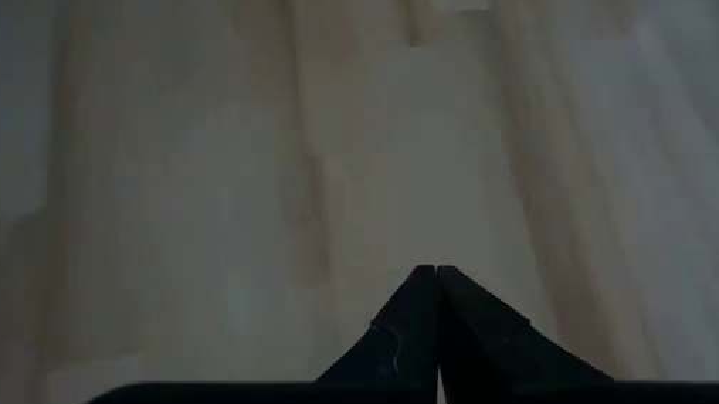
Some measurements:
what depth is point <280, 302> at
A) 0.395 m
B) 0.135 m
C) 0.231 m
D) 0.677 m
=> C)
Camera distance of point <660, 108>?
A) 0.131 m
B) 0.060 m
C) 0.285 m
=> C)
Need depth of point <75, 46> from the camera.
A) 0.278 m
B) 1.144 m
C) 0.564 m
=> A)
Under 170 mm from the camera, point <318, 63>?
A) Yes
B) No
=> B)
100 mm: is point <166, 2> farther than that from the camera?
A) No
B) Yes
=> B)
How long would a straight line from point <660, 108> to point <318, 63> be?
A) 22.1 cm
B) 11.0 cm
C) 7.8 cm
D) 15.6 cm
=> A)
